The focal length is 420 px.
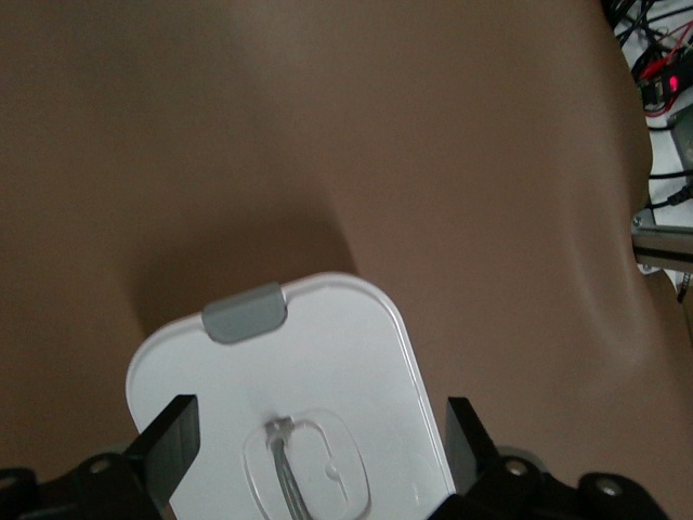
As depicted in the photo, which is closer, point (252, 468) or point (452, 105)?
point (252, 468)

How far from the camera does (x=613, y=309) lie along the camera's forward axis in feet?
1.721

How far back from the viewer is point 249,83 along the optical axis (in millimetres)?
452

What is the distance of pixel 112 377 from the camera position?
48.7 cm

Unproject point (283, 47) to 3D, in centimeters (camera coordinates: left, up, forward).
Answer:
(7.2, 23.4, 44.9)

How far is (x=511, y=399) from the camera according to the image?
0.533 metres

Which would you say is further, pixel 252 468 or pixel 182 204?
pixel 182 204

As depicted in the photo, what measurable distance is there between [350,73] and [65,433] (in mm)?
531

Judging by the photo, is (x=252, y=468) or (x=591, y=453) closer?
(x=252, y=468)

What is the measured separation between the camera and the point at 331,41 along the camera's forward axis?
451 mm

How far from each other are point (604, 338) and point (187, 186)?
0.539m

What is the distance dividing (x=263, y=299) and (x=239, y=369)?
2.80 inches

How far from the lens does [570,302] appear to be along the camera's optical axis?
0.520 metres

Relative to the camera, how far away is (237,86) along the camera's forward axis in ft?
1.482

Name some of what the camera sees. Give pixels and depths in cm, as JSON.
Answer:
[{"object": "handle", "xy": [285, 467], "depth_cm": 37.6}, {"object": "clip", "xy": [244, 312], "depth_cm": 34.2}]

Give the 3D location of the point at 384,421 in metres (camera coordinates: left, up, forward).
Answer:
(-0.032, -0.141, 0.377)

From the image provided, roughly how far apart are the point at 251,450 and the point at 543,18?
1.802ft

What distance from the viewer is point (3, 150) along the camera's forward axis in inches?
17.50
